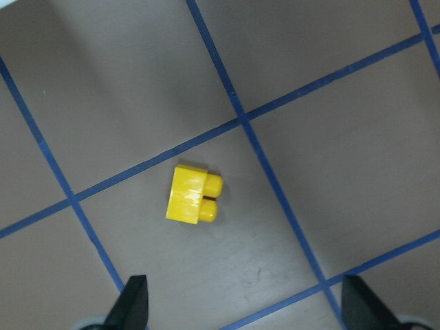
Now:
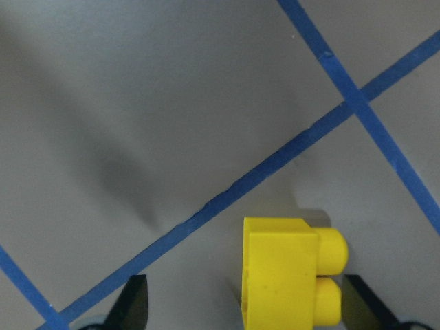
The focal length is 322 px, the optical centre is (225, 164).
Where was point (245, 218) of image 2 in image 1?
[179, 164]
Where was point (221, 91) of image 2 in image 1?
[179, 99]
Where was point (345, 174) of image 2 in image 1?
[232, 153]
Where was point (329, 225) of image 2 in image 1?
[219, 174]
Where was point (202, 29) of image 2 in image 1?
[176, 68]
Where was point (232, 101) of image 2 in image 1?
[183, 105]
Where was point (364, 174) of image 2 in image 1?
[241, 155]
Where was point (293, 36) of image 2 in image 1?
[218, 81]
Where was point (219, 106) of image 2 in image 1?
[177, 106]
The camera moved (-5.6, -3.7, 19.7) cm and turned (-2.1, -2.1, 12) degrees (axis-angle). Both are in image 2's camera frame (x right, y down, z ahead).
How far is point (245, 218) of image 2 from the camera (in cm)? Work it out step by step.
Same point in image 1: (179, 164)
Lens distortion: small
Without the rotation = (179, 164) rotated by (2.1, 2.1, -12) degrees = (191, 161)
Disparity in y = 161 - 218 = -57 px
Pixels from centre = 161 - 164 = -3 px
Depth = (focal length * move down - pixels from centre * move ahead) / disparity = (322 * (-3.7) - (-3) * 19.7) / (-57) = (-1191.4 - (-59.1)) / (-57) = -1132.3 / (-57) = 19.9 cm
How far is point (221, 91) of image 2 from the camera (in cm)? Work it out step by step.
Same point in image 1: (179, 99)
Lens distortion: small
Without the rotation = (179, 99) rotated by (2.1, 2.1, -12) degrees = (177, 97)
Disparity in x = 177 - 221 = -44 px
Pixels from centre = 177 - 225 = -48 px
Depth = (focal length * move right - pixels from centre * move ahead) / disparity = (322 * (-5.6) - (-48) * 19.7) / (-44) = (-1803.2 - (-945.6)) / (-44) = -857.6 / (-44) = 19.5 cm
